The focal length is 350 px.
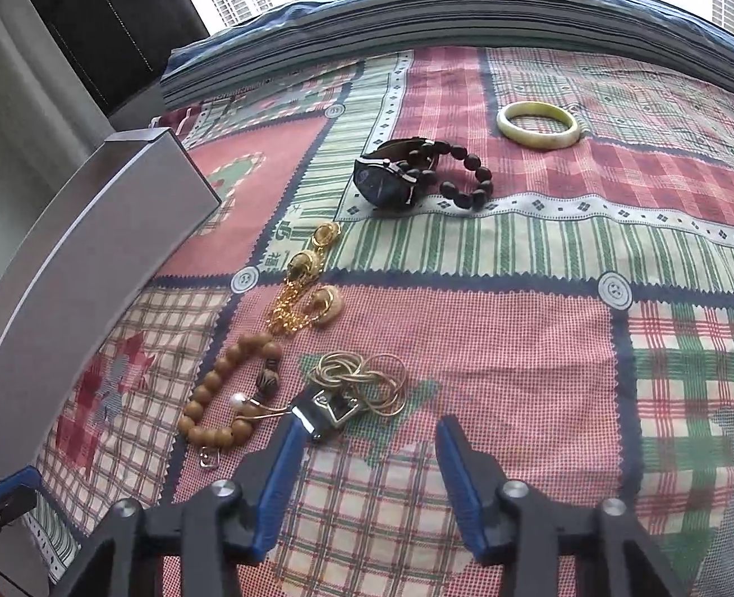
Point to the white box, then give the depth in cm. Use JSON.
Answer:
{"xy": [75, 301], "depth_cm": 22.7}

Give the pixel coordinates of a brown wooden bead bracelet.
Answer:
(221, 391)

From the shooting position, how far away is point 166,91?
0.556 m

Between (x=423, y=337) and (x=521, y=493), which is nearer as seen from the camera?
(x=521, y=493)

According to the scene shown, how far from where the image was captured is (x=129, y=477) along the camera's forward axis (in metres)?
0.175

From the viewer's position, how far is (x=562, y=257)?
182 millimetres

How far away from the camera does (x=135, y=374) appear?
0.224m

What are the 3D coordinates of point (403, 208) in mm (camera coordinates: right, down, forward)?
(26, -65, 240)

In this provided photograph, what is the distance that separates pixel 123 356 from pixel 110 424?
6.2 cm

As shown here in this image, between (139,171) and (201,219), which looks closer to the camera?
(139,171)

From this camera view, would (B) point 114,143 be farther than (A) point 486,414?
Yes

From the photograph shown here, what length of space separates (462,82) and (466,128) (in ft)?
0.369

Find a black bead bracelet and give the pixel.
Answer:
[462,174]

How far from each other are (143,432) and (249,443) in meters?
0.098

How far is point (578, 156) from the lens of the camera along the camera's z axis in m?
0.223

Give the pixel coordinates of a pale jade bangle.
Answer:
[538,124]

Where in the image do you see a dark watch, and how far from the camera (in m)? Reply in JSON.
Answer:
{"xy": [386, 181], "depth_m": 0.223}

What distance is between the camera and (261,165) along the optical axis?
0.337 meters

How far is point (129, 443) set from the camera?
19.1 cm

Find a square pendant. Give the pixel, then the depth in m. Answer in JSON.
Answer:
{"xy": [329, 409], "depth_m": 0.166}

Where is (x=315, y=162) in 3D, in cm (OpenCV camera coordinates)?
(-4.8, -13.0, 30.8)

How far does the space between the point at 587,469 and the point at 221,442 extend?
18.9cm

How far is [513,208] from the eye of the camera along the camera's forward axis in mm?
209
